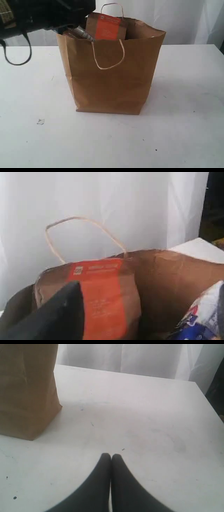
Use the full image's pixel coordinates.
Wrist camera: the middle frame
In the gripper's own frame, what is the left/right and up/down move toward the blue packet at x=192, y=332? right 41 mm, then down 121 mm
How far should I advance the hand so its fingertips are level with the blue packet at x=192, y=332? 122 mm
